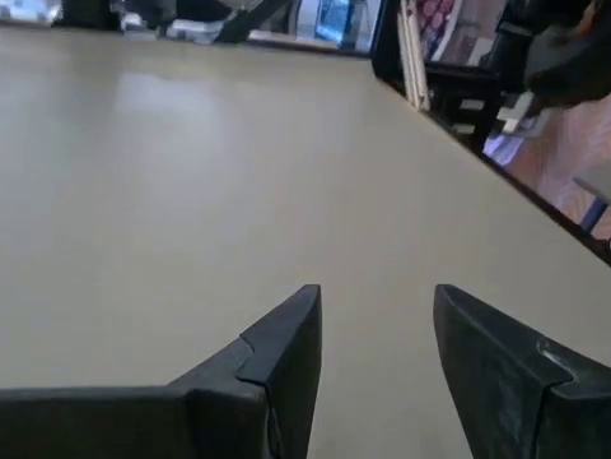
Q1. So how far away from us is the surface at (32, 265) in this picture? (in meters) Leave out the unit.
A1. 0.199

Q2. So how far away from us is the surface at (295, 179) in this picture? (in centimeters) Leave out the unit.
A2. 30.5

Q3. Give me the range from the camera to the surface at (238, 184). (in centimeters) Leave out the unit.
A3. 28.7

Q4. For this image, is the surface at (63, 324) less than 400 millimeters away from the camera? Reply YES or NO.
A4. YES

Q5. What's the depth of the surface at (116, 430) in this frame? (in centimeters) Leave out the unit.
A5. 3.8

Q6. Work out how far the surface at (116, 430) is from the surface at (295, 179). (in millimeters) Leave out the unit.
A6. 273

